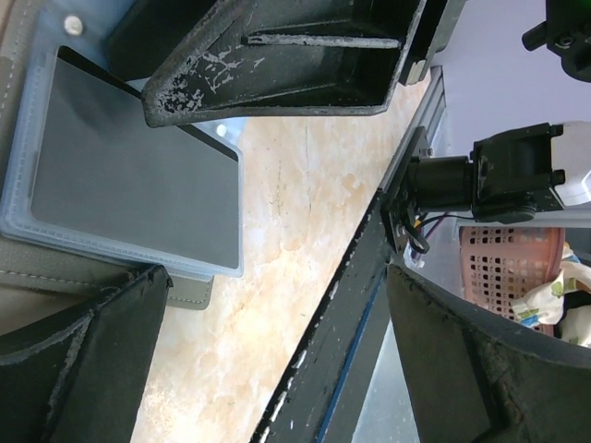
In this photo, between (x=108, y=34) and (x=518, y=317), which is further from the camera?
(x=518, y=317)

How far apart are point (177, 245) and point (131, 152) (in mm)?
37

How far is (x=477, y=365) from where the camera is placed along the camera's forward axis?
0.275ft

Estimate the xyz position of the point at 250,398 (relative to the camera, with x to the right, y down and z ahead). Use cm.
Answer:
(-2.4, 9.4, 21.1)

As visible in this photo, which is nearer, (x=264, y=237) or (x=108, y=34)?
(x=108, y=34)

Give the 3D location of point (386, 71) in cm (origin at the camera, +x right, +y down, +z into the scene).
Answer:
(2.9, -4.8, 12.9)

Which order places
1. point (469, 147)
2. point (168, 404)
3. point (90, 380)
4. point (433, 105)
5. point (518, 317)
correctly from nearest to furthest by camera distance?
point (90, 380), point (168, 404), point (433, 105), point (469, 147), point (518, 317)

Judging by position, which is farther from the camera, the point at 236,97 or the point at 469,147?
the point at 469,147

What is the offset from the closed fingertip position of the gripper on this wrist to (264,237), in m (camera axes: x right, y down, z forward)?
(-0.009, -0.010, 0.071)

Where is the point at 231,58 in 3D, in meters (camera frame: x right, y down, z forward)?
(-0.018, -0.046, 0.110)

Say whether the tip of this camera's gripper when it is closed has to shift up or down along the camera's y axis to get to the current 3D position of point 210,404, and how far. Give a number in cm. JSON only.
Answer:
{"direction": "down", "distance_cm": 6.5}

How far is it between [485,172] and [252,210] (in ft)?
0.959

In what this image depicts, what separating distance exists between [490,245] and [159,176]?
834mm

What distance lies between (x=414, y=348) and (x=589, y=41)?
16.0cm

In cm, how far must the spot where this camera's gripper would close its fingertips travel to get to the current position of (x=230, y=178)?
5.0

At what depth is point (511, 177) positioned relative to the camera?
15.25 inches

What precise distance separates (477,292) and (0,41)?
938mm

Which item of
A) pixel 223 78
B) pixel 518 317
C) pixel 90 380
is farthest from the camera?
pixel 518 317

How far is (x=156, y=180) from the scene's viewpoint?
13.7 cm

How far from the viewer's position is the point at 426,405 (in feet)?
0.365

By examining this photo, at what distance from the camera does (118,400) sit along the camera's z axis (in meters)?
0.104

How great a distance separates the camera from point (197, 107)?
0.115 metres

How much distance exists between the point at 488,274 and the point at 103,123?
883mm

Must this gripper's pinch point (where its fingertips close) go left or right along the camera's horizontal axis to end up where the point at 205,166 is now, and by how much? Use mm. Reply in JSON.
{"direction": "left", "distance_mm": 28}

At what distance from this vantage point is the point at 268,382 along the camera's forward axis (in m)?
0.226

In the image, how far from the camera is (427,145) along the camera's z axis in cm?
55.5

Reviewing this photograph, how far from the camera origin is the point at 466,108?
71.5 cm
